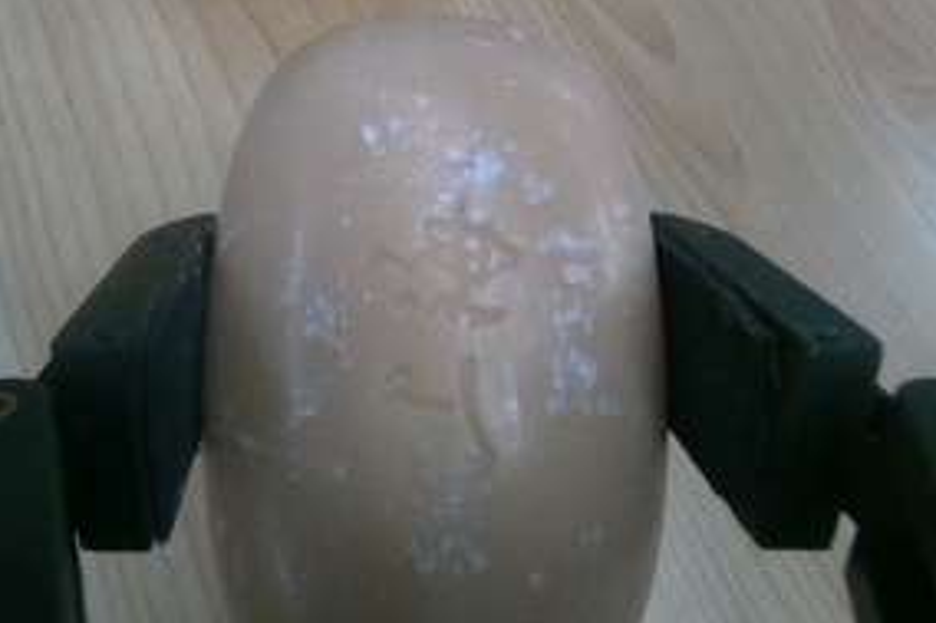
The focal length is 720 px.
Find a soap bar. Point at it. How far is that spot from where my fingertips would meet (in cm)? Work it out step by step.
Where the fingertips would meet: at (427, 272), depth: about 11.2 cm
Soap bar: at (433, 387), depth: about 6.9 cm
Ahead = object depth - fingertip depth = 6.9 - 11.2 = -4.3 cm
Right of the fingertips: about -0.3 cm
Down from the fingertips: about 0.9 cm
Total distance = sqrt(ahead^2 + right^2 + down^2) = sqrt((-4.3)^2 + (-0.3)^2 + 0.9^2) = 4.4 cm
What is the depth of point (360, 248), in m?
0.072
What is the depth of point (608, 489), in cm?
6.9
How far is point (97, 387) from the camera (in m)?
0.064
